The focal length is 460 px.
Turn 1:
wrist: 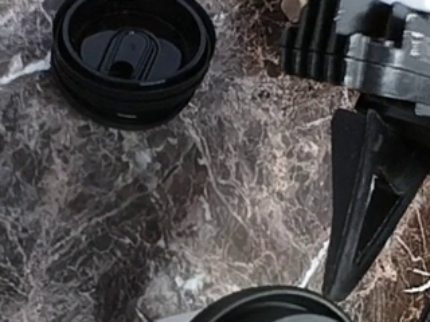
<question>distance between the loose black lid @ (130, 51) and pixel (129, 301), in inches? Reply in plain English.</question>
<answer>The estimated distance from pixel (129, 301) to the loose black lid @ (130, 51) is 5.5 inches.</answer>
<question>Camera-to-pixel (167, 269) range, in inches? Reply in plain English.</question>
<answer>Pixel (167, 269) appears at a camera distance of 10.2 inches.</answer>
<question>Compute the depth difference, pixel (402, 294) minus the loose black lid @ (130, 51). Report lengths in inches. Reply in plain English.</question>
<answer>The distance from the camera to pixel (402, 294) exceeds that to the loose black lid @ (130, 51) by 3.8 inches.</answer>
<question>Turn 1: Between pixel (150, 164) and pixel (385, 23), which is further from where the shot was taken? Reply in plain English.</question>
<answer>Comparing how far pixel (385, 23) and pixel (150, 164) are from the camera, the farther is pixel (150, 164).</answer>
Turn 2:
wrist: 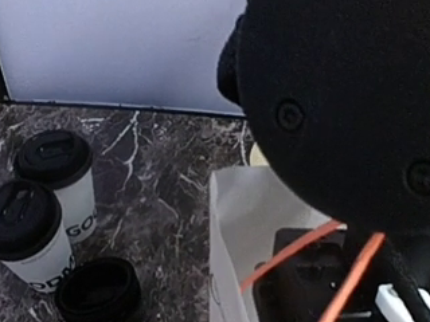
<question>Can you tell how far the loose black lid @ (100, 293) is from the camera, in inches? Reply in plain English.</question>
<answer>The depth of the loose black lid @ (100, 293) is 18.0 inches.</answer>
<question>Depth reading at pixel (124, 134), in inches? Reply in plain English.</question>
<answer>As far as I can tell, pixel (124, 134) is 27.4 inches from the camera.</answer>
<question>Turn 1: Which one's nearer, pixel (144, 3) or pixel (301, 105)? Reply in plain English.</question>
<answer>The nearer to the camera, of pixel (144, 3) and pixel (301, 105), is pixel (144, 3).</answer>
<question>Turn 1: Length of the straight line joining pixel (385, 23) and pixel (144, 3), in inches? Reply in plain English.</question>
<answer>Going straight from pixel (385, 23) to pixel (144, 3) covers 7.7 inches.</answer>
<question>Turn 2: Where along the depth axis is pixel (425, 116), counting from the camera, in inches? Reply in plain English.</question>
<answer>Measured from the camera, pixel (425, 116) is 2.7 inches away.</answer>
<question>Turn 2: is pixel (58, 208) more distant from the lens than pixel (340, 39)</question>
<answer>yes</answer>
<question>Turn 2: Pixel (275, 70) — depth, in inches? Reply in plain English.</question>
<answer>The distance from the camera to pixel (275, 70) is 3.2 inches.</answer>
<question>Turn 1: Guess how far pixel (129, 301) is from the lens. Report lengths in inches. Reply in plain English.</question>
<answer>The estimated depth of pixel (129, 301) from the camera is 9.6 inches.</answer>
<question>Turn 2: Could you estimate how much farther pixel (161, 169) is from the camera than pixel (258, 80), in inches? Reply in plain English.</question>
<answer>How much farther pixel (161, 169) is than pixel (258, 80) from the camera: 21.6 inches.</answer>
